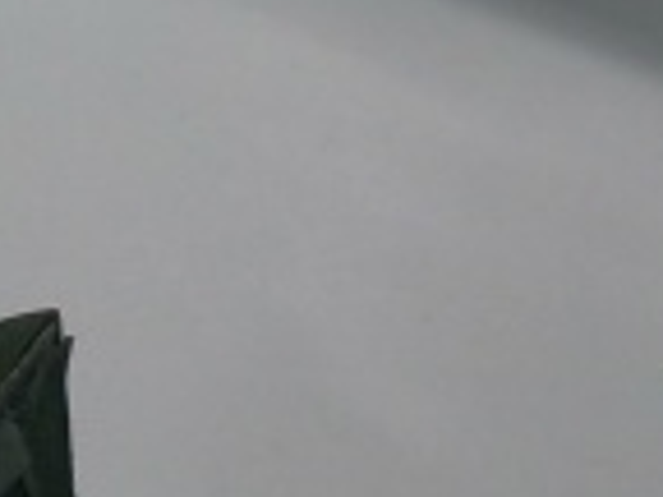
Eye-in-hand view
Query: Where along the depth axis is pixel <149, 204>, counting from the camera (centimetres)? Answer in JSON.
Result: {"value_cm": 24.0}
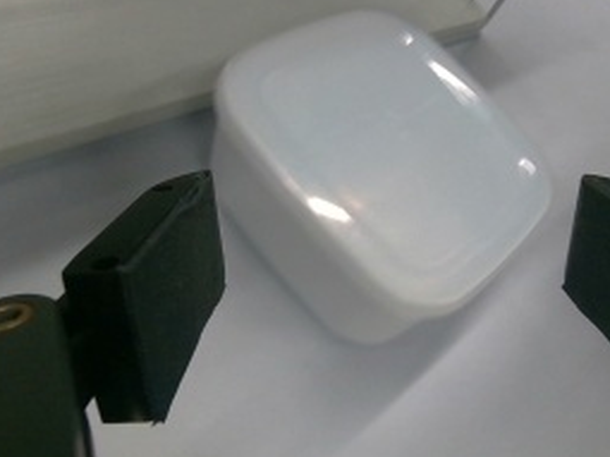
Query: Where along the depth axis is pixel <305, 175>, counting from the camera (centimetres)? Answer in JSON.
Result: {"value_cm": 17.6}
